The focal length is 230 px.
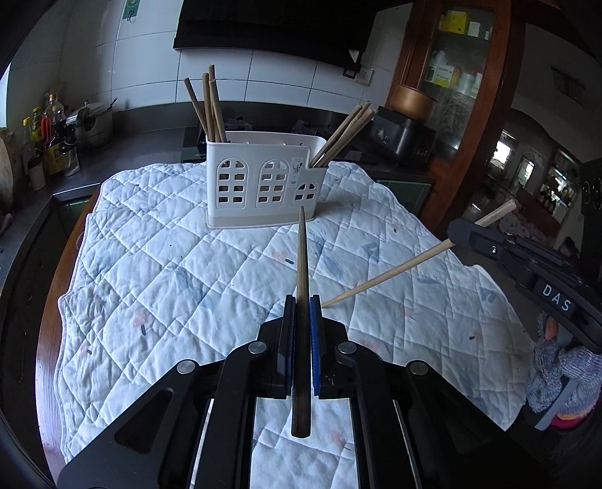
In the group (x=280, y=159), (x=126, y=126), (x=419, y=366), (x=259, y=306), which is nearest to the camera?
(x=419, y=366)

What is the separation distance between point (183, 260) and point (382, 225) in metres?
0.381

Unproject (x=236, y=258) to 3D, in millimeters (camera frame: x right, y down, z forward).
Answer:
(-95, 22, 316)

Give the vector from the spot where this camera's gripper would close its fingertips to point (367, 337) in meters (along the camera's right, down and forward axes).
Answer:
(0.079, 0.081, 0.131)

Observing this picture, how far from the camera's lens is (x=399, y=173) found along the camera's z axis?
0.894 m

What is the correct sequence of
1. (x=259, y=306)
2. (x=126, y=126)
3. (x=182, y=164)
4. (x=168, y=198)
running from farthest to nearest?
(x=126, y=126) → (x=182, y=164) → (x=168, y=198) → (x=259, y=306)

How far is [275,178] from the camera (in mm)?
334

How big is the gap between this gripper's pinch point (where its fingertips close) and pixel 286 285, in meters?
0.172

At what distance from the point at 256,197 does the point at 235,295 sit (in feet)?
0.501

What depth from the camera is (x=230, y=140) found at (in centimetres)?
32.1

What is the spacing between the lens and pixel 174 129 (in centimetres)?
81.3

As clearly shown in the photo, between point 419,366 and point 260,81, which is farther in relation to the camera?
point 260,81

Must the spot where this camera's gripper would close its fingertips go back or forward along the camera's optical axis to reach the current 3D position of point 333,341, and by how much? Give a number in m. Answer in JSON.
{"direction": "back", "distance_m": 0.046}

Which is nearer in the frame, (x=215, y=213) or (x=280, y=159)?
(x=280, y=159)

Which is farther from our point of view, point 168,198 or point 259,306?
point 168,198

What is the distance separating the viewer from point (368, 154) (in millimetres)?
969

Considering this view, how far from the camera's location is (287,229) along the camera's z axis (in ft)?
1.301

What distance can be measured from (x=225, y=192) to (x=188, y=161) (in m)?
0.369

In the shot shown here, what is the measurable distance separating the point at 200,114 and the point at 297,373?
0.294 metres

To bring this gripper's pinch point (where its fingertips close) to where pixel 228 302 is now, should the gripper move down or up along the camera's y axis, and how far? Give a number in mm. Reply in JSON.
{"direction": "down", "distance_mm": 36}

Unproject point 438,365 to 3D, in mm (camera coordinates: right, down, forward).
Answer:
(178, 162, 237)

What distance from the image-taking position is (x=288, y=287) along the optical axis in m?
0.298

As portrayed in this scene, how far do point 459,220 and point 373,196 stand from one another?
1.468ft

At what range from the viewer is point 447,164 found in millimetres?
951

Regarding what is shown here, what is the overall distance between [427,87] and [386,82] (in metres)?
0.258

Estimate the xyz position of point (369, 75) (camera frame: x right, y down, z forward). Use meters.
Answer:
(0.375, -0.956, 1.027)

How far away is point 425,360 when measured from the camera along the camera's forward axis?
0.243 meters
